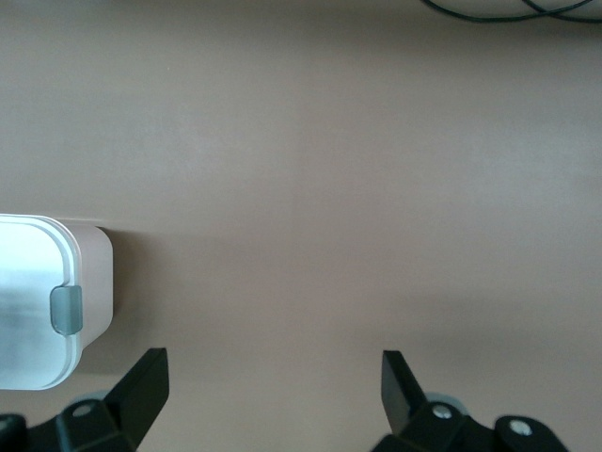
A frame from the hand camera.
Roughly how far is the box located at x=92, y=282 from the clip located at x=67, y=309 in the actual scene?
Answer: about 6.6 cm
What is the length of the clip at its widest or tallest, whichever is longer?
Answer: about 6.7 cm
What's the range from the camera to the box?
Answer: about 54.0 cm
